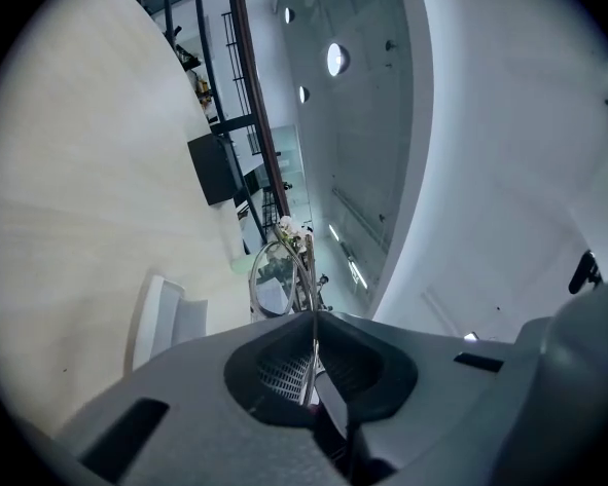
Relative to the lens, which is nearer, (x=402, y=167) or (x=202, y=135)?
(x=202, y=135)

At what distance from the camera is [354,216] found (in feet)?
16.233

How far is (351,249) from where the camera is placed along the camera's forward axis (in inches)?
232.75

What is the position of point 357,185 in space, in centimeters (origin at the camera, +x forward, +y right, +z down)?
(432.9, 160.4, -173.8)

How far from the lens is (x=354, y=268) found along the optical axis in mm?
5361

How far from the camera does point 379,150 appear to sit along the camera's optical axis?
289.8 centimetres

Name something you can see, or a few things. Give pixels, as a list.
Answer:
- glasses (276,279)

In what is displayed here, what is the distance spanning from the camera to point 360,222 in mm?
4702

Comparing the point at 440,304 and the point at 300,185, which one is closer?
the point at 440,304

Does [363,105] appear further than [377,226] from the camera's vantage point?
No

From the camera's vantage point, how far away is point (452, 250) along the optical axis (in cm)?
199.6

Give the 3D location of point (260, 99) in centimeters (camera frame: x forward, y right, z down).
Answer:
(60.1, -23.2, -73.0)

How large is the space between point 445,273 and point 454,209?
61.81 inches

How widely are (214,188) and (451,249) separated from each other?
10.280ft

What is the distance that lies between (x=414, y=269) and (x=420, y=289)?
1.136m

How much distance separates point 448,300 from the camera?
226.8 cm

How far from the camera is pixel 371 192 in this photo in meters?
3.711

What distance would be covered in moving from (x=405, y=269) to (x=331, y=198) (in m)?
4.759
